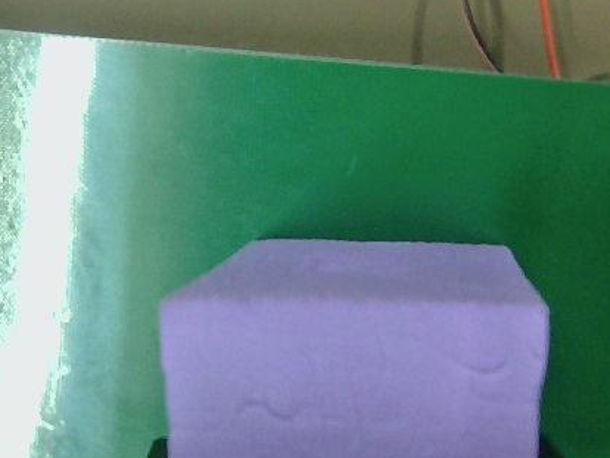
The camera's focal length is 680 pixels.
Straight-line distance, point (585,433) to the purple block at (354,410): 7 centimetres.
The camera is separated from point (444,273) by 13 centimetres.
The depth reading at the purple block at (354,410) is 11 centimetres.
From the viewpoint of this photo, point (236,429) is 12 centimetres away.
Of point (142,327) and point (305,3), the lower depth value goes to point (142,327).
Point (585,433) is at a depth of 16 centimetres.
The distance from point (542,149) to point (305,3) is 11 centimetres.
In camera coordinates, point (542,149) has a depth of 15 centimetres.
